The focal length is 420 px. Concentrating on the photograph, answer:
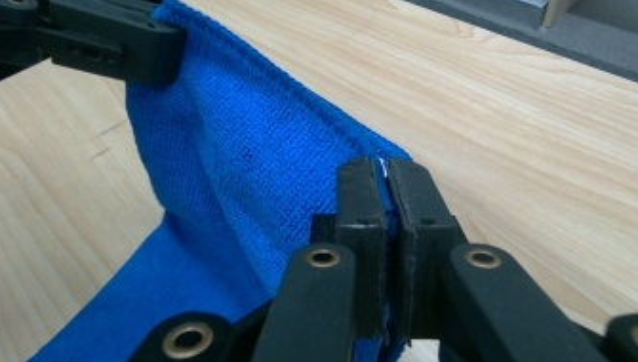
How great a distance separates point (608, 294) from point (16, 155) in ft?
1.303

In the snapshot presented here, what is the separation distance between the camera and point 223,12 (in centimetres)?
42.4

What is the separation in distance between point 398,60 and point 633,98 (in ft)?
0.568

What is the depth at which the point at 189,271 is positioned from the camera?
0.220 metres

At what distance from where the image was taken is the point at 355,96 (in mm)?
316

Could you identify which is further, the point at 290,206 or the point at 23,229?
the point at 23,229

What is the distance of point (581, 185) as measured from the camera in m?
0.238

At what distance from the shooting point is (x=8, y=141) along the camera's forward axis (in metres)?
0.334

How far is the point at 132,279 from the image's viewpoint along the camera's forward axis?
0.748 feet

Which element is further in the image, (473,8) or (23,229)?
(473,8)

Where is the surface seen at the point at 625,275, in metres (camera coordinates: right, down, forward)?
(0.156, 0.048, 0.202)

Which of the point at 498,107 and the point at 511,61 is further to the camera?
the point at 511,61

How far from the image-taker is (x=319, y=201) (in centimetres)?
10.4

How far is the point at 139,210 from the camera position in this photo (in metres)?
0.271

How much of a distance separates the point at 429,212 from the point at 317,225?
0.023 metres

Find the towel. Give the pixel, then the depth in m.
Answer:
[235,166], 0.126 m

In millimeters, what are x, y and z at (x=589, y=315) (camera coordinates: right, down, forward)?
(130, 65, 192)
